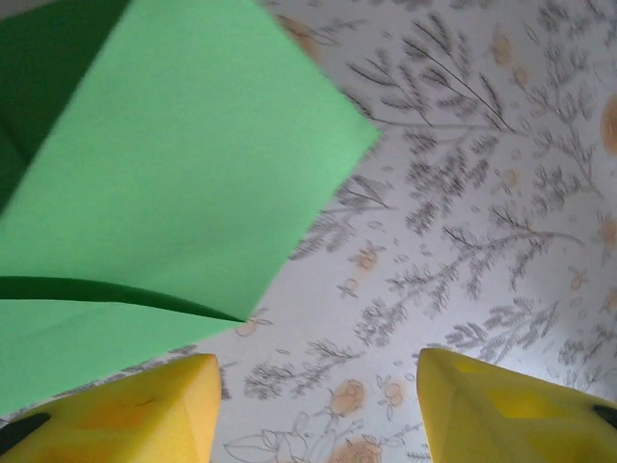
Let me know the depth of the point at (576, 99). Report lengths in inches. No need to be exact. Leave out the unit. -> 9
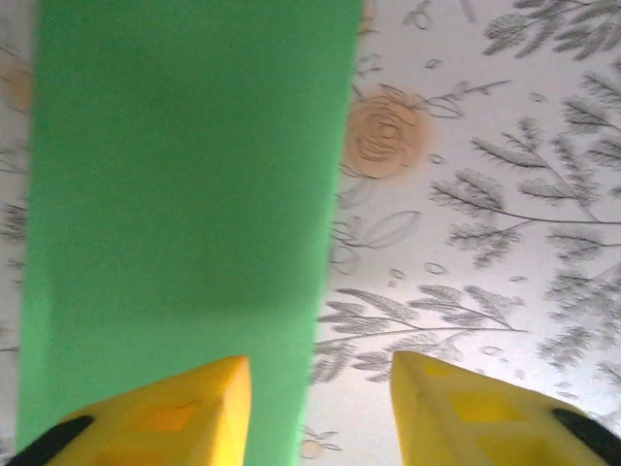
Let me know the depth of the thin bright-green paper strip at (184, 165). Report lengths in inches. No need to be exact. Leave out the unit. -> 5
